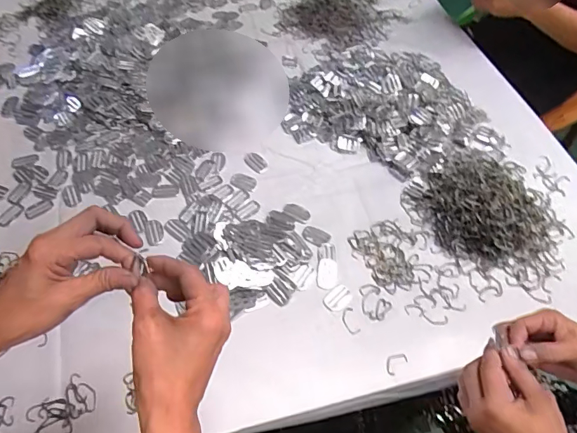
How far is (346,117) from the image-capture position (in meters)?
0.876

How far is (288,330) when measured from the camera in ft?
2.083

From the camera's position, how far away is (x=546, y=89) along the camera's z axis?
4.567ft

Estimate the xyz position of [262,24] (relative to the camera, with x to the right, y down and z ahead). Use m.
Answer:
(-0.069, -0.507, 1.162)

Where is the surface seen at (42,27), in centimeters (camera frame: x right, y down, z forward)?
(-56.5, -43.4, 99.1)

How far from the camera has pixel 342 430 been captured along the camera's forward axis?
119.0 cm

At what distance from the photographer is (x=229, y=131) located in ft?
3.013

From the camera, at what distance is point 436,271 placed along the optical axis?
722 millimetres

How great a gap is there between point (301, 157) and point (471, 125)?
0.355 meters

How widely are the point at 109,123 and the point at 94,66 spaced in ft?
0.446

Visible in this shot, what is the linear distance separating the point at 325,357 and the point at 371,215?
0.268 m

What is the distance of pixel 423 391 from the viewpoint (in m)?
0.642

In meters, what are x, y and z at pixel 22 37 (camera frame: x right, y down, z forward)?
(-0.606, -0.409, 0.980)

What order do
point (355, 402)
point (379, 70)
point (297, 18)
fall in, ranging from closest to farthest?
point (355, 402)
point (379, 70)
point (297, 18)

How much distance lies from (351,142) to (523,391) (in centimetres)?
55.2

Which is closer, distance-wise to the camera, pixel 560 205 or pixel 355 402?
pixel 355 402

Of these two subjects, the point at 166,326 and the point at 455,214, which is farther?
the point at 455,214

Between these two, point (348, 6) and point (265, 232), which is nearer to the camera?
point (265, 232)

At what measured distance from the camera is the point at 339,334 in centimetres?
65.1

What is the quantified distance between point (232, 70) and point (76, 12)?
40.6cm

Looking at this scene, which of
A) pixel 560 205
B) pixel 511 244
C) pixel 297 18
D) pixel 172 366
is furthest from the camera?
pixel 297 18

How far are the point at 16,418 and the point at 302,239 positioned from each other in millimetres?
469

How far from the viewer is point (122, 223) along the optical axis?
36.2 centimetres
